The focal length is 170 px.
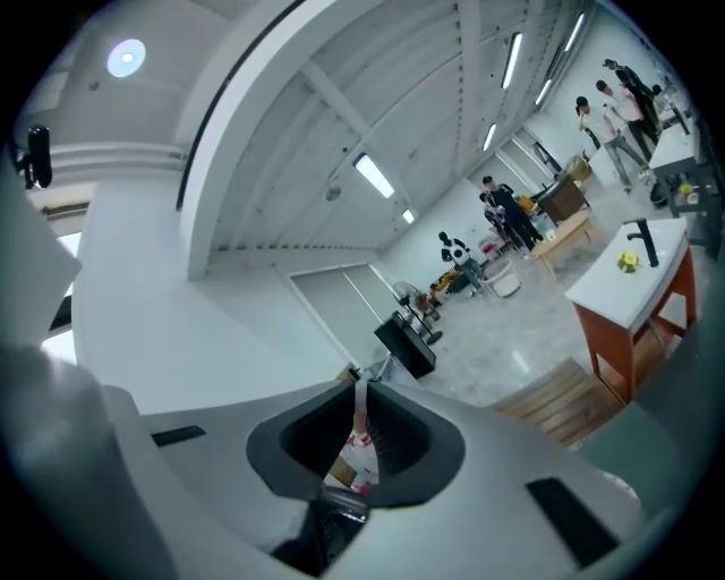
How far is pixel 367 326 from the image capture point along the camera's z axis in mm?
3179

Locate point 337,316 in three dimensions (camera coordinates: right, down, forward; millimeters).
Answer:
(-426, 363, 2756)

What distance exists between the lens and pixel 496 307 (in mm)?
2381

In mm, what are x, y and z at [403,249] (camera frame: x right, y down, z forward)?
(1307, -1435, 5310)

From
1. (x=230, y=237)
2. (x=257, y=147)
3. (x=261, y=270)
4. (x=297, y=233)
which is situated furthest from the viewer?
(x=297, y=233)

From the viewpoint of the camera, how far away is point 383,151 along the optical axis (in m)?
1.978

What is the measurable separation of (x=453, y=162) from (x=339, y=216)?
353.8 centimetres

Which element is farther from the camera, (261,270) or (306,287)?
(306,287)

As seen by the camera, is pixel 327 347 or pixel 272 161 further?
pixel 327 347

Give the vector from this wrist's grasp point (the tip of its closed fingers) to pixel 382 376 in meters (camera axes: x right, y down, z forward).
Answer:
(0.187, 0.720, 1.406)

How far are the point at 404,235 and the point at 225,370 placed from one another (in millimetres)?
5404

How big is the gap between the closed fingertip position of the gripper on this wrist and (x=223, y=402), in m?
1.504

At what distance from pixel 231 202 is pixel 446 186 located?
211.96 inches

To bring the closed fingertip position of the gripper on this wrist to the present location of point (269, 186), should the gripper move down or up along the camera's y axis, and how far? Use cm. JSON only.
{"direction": "up", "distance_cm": 114.2}

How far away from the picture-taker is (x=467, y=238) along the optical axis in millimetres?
4506

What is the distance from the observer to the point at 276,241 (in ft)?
7.213

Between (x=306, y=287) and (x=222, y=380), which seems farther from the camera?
(x=306, y=287)

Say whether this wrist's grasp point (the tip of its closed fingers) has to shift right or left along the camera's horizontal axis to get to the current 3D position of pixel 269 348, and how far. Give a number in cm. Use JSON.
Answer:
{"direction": "left", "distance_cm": 89.9}

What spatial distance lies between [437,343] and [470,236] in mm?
3494

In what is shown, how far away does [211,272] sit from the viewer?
145.4 cm

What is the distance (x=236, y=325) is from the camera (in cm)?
137.6

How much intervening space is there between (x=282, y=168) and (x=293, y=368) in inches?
77.73

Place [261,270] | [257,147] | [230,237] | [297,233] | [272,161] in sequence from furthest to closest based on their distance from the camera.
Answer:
1. [297,233]
2. [261,270]
3. [230,237]
4. [272,161]
5. [257,147]

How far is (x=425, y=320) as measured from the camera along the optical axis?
4.711m

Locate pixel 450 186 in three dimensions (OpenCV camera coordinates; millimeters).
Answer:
(2650, -3293, 4366)

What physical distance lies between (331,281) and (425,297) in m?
3.126

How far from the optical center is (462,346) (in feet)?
7.569
